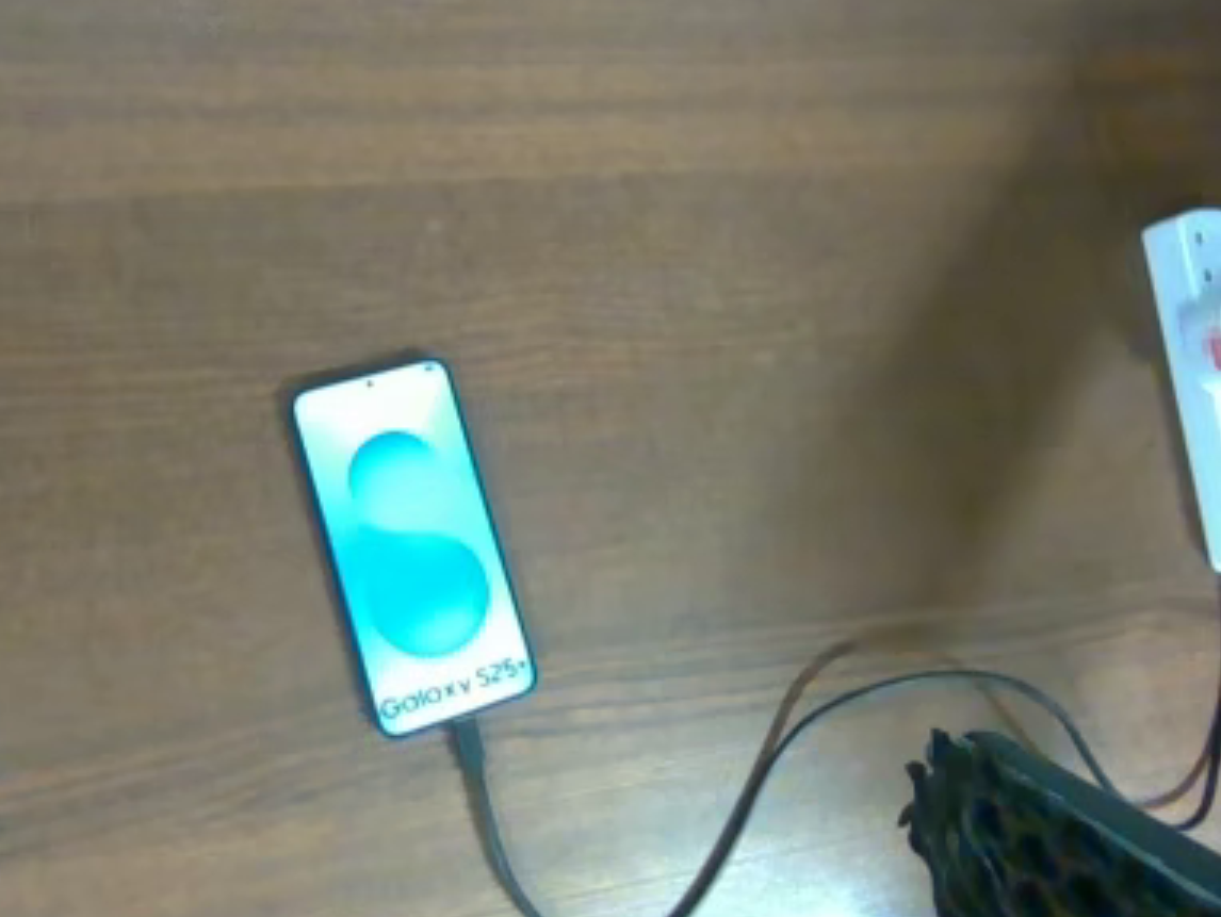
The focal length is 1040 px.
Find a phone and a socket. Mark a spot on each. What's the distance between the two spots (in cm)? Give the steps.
Phone: at (429, 599), depth ≈ 46.2 cm
Socket: at (1203, 247), depth ≈ 59.3 cm
Gap in the image plane ≈ 47.6 cm
Depth gap = 59.3 − 46.2 = 13.1 cm
Total distance = √(gap in the image plane² + depth gap²) = √(47.6² + 13.1²) = 49.4 cm
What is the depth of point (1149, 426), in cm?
59.5
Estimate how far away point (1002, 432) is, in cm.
56.9
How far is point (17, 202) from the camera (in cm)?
45.9
